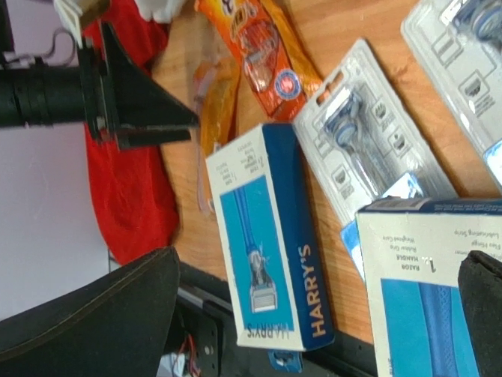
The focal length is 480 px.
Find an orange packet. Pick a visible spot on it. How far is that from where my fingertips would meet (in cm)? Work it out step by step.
Where the fingertips would meet: at (316, 253), depth ≈ 14.9 cm
Orange packet: at (232, 1), depth ≈ 42.6 cm
Ahead = object depth − fingertip depth = 42.6 − 14.9 = 27.7 cm
Right of the fingertips ≈ -7.5 cm
Down from the fingertips ≈ -19.0 cm
Total distance = √(ahead² + right² + down²) = √(27.7² + (-7.5)² + (-19.0)²) = 34.4 cm
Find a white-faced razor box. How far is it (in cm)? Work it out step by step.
Pixel: (255, 168)
Edge pixels: (249, 132), (288, 349)
Size in the image = √((288 − 249)² + (349 − 132)²) = 220 px
Physical size ≈ 18.6 cm
Distance from the camera = focal length × physical size ÷ size in the image = 480 × 18.6 ÷ 220 = 40.6 cm
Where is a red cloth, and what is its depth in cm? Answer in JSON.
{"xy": [132, 194], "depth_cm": 72.8}
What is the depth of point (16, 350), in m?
0.072
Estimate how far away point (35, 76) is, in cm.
43.7
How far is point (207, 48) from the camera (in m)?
0.544
